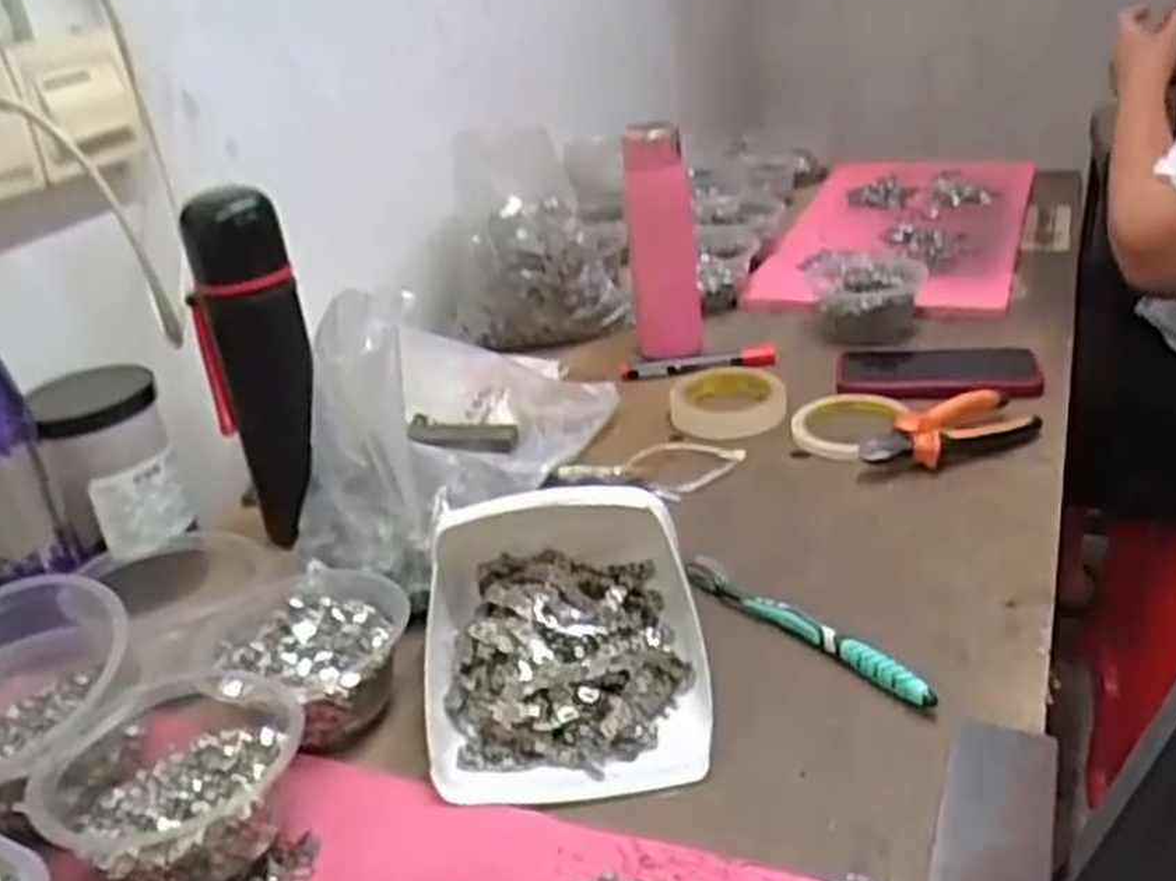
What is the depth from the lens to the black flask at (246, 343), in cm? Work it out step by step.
Opposite edges: (205, 189), (293, 544)
Physical size across the line of sight ≈ 25.8 cm
Apparent size = √((293 - 205)² + (544 - 189)²) = 366 px
Focal length ≈ 1050 px
Depth = focal length · physical size / apparent size = 1050 · 25.8 / 366 = 74.0 cm
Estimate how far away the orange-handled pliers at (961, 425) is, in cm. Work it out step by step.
Opposite edges: (863, 463), (1029, 413)
Physical size across the line of sight ≈ 13.1 cm
Apparent size = √((1029 - 863)² + (463 - 413)²) = 173 px
Depth = focal length · physical size / apparent size = 1050 · 13.1 / 173 = 79.5 cm
